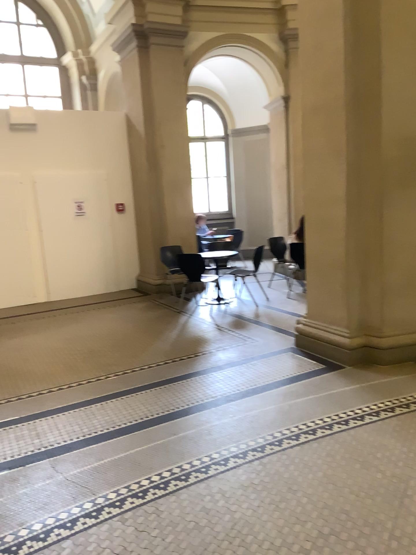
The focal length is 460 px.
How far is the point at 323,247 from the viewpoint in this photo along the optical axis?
416 cm

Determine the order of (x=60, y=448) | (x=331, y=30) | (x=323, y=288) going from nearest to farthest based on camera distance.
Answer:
(x=60, y=448), (x=331, y=30), (x=323, y=288)

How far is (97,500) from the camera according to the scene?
7.64 ft

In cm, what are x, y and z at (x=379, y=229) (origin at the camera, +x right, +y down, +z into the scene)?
(142, -38, 385)

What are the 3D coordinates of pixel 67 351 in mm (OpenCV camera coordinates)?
(-1476, 785, 4824)

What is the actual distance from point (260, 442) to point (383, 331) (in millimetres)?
1750

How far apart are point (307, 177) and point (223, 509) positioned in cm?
294

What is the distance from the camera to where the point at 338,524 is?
2.05 m

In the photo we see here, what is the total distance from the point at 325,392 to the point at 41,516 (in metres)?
2.08

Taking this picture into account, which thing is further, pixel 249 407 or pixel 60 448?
pixel 249 407

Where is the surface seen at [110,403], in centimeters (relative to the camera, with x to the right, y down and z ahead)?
(-74, 96, 349)

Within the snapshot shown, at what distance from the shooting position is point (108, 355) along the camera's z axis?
461 cm

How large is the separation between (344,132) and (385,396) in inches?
83.2

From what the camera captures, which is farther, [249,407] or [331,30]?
[331,30]

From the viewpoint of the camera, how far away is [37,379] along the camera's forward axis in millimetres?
4059

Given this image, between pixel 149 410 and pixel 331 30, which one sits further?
pixel 331 30

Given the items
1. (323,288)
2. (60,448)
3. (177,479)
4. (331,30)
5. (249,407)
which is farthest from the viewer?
(323,288)

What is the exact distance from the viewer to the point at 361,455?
2.57 m

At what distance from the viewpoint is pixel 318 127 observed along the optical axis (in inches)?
156

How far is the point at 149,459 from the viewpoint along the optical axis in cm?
268

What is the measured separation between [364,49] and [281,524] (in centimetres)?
346

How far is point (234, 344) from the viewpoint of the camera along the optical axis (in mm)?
4711

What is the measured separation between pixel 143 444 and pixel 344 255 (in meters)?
2.25
